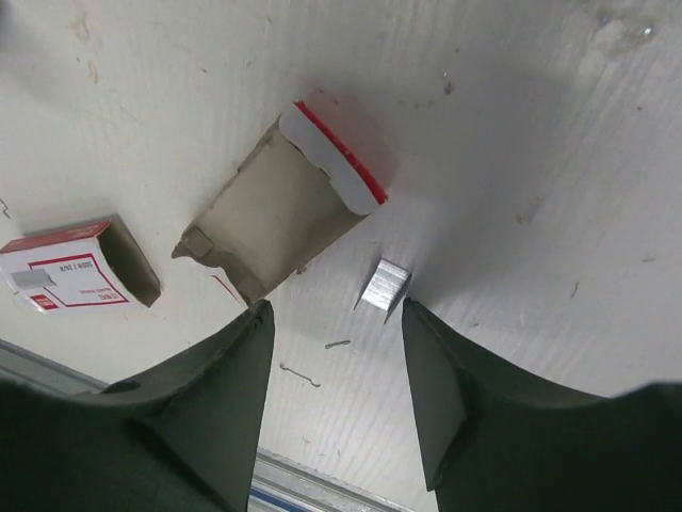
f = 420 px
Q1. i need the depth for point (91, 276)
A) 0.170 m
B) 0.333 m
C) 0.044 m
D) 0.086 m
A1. A

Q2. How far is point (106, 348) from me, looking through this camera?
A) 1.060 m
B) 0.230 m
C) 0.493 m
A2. B

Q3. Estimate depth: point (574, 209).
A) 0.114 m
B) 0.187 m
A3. A

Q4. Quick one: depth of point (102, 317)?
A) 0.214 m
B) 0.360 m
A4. A

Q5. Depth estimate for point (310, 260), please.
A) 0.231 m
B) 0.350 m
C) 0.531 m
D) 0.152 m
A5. D

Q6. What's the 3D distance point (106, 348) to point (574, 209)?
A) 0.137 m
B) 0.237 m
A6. B

